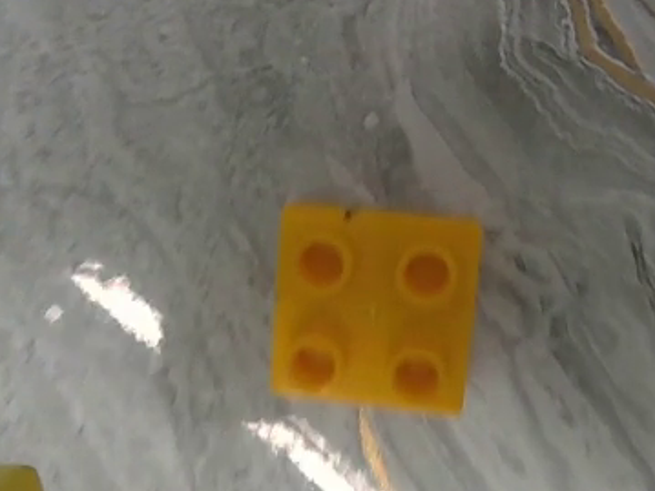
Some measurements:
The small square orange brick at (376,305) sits 4.4 in from the camera.
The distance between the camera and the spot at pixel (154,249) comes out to 5.0 in.
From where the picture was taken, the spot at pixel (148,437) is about 5.3 in away.
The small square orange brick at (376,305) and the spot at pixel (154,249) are 1.7 in apart.
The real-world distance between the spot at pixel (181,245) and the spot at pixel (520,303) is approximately 2.3 in.
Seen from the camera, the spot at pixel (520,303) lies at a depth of 4.7 in.
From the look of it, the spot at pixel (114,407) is 5.3 in from the camera.
